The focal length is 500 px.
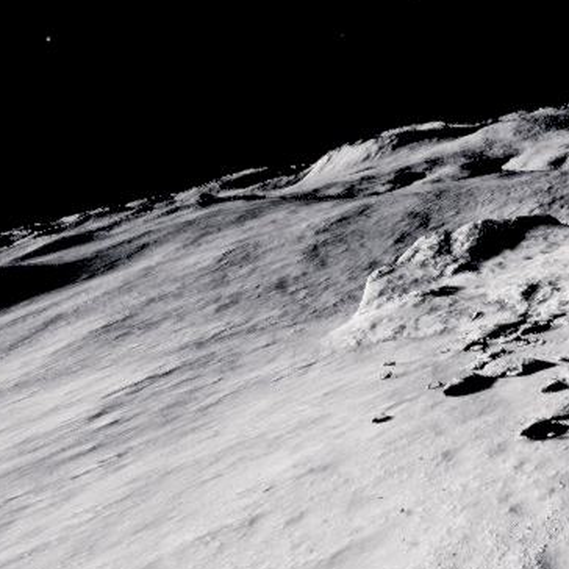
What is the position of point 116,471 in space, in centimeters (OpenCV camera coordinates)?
(-563, 615, 1853)

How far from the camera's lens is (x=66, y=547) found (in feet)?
43.0

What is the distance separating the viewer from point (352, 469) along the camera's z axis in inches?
468

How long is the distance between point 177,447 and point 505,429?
12.0m

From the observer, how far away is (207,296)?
6846 centimetres

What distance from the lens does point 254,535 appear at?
1037cm

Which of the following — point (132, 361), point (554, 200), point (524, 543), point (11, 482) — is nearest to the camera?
point (524, 543)

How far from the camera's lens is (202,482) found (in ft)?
47.8

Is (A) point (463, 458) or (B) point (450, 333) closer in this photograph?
(A) point (463, 458)

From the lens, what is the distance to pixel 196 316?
193 ft

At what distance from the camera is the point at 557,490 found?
8.13 m

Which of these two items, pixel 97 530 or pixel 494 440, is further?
pixel 97 530

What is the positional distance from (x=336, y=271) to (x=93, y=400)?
3609 centimetres

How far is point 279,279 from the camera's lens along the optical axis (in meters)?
67.1

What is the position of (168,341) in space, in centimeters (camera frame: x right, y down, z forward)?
(-1102, 513, 5013)

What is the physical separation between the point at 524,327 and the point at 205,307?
4609cm

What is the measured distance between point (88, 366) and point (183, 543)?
4107 centimetres

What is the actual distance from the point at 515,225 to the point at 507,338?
28795mm

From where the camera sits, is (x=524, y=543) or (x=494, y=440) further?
(x=494, y=440)

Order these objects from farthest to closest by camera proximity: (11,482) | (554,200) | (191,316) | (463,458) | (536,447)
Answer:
(554,200) → (191,316) → (11,482) → (463,458) → (536,447)

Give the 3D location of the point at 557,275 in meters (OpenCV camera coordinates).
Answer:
(16.65, -0.59, 29.97)

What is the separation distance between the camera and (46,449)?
2530 cm

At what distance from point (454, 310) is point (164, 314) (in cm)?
4299
